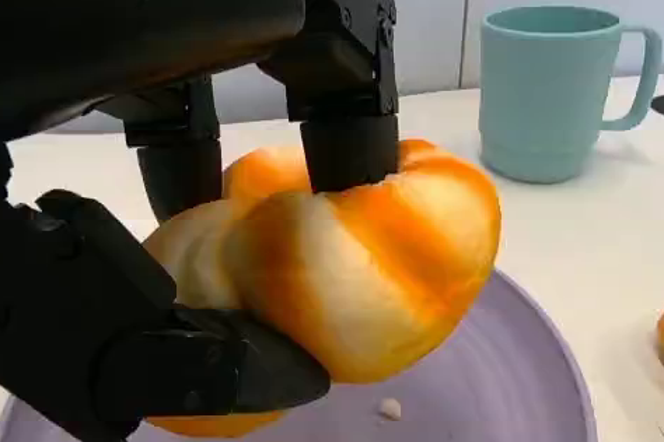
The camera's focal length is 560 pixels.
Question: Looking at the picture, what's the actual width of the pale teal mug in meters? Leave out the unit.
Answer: 0.109

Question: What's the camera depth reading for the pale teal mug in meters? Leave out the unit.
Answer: 0.308

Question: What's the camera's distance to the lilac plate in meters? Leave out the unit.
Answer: 0.195

